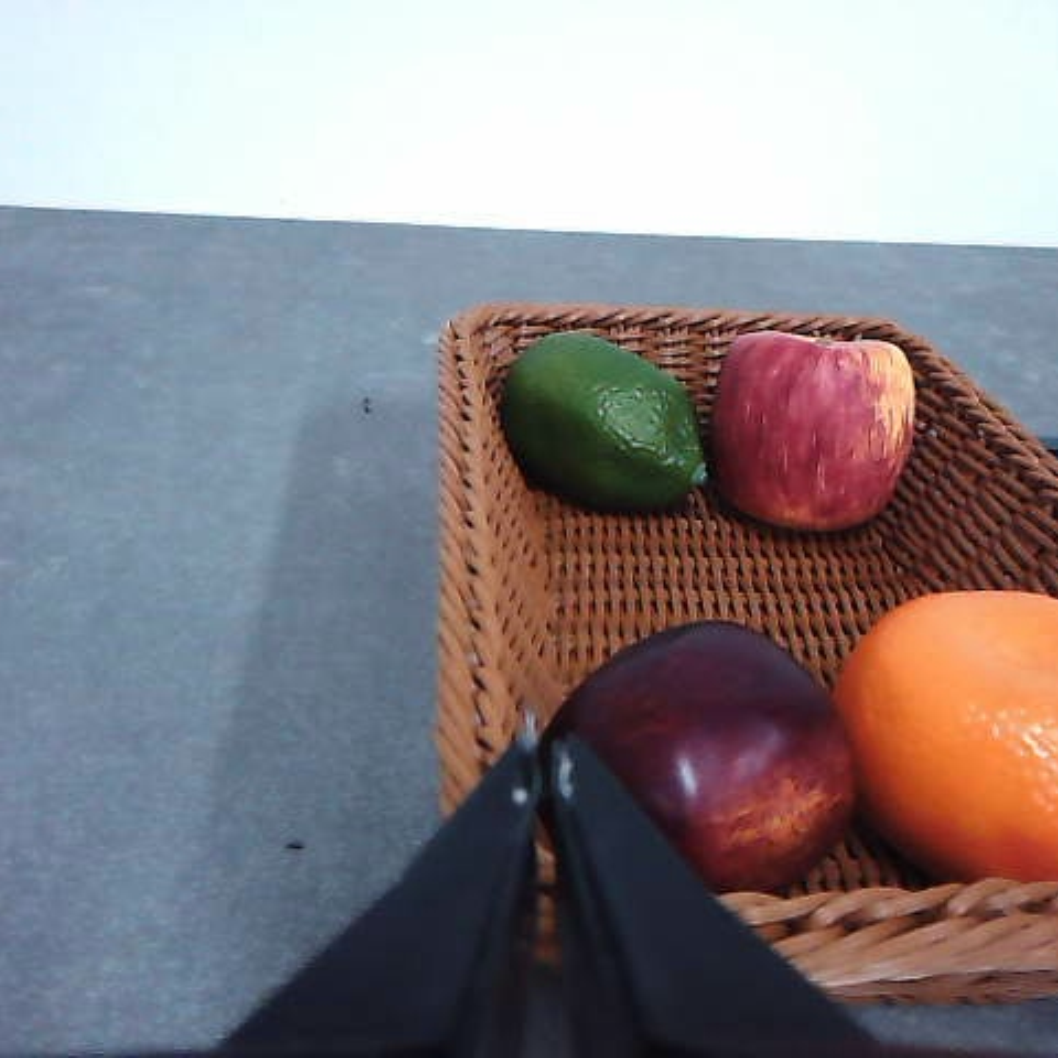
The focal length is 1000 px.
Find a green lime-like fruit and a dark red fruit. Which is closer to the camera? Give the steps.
Green lime-like fruit: at (600, 424), depth ≈ 34.9 cm
Dark red fruit: at (710, 752), depth ≈ 19.9 cm
Compare the depths: 19.9 < 34.9
Closer to the camera: dark red fruit
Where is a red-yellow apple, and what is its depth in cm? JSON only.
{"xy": [812, 430], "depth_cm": 33.5}
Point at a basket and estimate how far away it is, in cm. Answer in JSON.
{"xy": [483, 576], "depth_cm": 24.5}
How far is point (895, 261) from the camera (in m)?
0.712
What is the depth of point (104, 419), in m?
0.436
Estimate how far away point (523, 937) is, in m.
0.102
